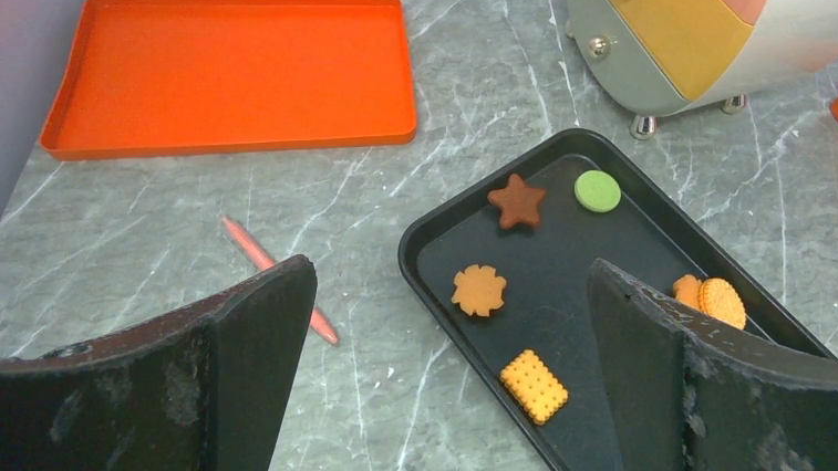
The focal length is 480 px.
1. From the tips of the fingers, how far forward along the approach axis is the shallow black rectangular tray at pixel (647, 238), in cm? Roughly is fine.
Estimated 18 cm.
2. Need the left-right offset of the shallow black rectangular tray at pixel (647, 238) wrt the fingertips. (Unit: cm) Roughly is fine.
Just about 17 cm right.
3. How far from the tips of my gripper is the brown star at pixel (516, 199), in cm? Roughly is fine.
Something like 28 cm.
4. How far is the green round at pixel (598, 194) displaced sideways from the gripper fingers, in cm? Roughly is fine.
13 cm right or so.
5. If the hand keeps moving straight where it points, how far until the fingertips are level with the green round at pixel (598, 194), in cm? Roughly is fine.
I'd say 22 cm.
